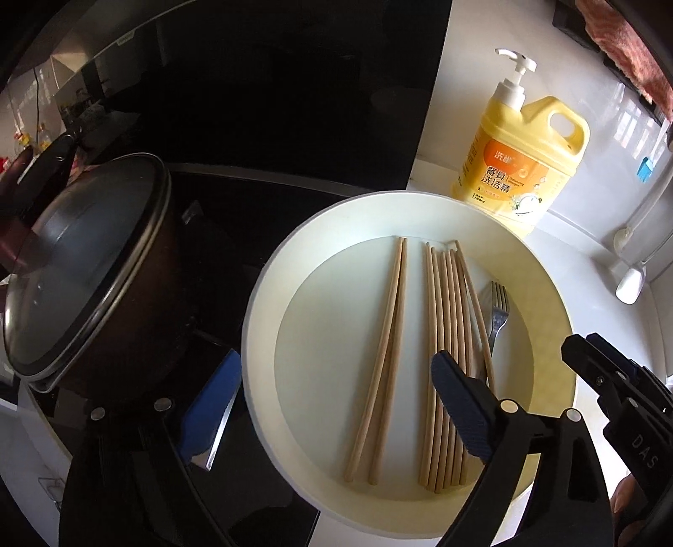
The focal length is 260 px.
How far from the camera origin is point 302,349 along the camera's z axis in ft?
0.68

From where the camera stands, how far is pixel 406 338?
217 millimetres

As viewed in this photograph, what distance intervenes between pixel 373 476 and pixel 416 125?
1.099 feet

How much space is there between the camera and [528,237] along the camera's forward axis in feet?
1.08

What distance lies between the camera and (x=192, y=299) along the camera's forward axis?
16.1 centimetres

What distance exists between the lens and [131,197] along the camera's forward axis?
0.11 meters

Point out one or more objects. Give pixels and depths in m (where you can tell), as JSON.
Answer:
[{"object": "white round basin", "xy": [260, 295], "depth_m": 0.173}, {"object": "metal fork", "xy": [498, 313], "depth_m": 0.218}, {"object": "yellow dish-soap pump bottle", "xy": [522, 155], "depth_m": 0.203}, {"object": "glass lid", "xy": [84, 260]}]

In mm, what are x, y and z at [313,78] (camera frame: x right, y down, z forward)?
(-24, -221, 215)

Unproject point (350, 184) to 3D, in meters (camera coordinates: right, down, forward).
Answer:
(0.019, -0.131, 0.330)

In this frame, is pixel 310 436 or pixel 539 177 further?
pixel 539 177

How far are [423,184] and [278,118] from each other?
234 millimetres

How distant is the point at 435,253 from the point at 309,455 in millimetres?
225

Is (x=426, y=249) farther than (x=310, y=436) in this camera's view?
Yes

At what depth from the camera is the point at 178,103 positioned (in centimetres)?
26.3

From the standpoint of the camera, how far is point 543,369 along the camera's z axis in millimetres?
188

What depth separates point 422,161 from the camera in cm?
34.2

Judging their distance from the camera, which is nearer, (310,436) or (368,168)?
(310,436)

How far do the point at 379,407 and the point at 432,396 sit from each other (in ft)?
0.15
